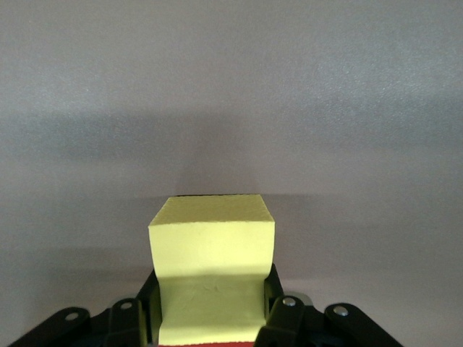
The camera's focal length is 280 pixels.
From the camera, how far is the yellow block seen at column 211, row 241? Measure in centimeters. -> 13.0 cm or so.
